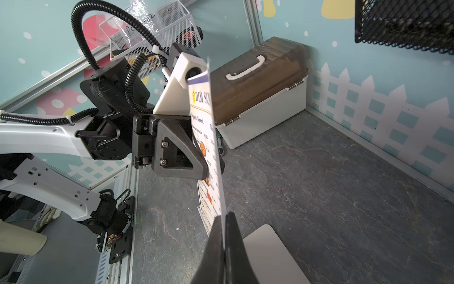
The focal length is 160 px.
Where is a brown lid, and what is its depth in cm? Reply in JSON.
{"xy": [237, 94], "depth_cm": 46.3}
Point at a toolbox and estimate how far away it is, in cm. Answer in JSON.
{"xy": [259, 84], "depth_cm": 46.7}
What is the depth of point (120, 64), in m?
0.213
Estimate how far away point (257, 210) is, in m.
0.423
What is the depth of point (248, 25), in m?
0.644
